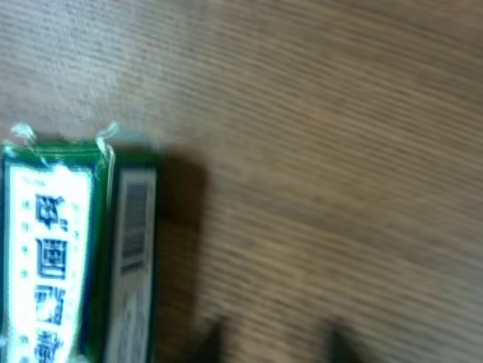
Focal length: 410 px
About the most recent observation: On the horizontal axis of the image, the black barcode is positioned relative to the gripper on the left.
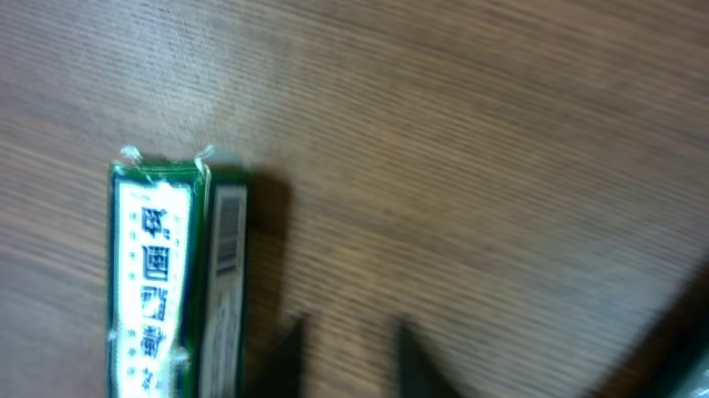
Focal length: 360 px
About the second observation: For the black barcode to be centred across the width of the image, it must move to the right.
